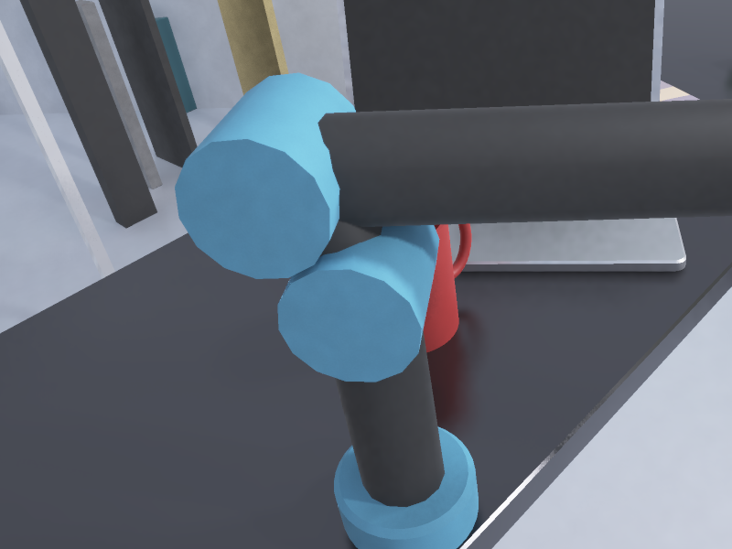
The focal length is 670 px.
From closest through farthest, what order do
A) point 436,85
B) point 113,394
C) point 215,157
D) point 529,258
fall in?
point 215,157 → point 113,394 → point 529,258 → point 436,85

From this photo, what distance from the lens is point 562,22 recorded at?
73.6cm

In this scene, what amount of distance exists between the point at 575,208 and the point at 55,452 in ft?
1.448

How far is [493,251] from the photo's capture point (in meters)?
0.630

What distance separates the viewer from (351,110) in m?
0.313

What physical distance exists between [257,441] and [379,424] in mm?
177

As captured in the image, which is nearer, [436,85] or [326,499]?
[326,499]

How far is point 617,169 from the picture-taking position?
275 mm

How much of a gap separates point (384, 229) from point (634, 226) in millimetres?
396

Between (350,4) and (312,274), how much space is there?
59.2 cm

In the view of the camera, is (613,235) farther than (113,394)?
Yes

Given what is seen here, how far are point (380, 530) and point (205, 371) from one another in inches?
9.80

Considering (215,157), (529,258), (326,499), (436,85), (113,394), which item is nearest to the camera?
(215,157)

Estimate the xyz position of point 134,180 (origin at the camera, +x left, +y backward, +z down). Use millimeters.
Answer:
(908, -2646, -369)

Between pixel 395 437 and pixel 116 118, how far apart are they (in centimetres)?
245.2

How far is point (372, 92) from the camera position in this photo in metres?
0.818

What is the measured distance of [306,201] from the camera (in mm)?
267

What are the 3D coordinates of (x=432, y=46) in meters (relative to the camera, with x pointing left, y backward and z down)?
(-0.077, -0.781, -0.265)

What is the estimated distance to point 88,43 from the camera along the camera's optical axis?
2363 mm

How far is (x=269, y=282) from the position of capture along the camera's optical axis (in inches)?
26.45

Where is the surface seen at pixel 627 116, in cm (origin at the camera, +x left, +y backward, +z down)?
(-10.8, -27.9, -6.5)

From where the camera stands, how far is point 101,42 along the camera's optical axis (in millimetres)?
2607
